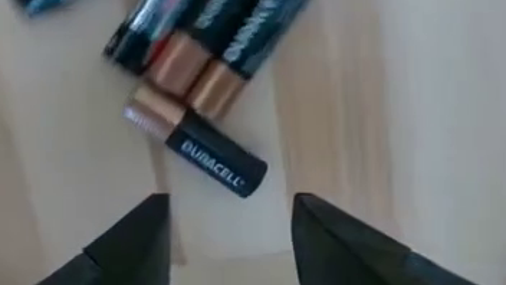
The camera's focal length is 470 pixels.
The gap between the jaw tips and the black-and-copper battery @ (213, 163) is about four centimetres.
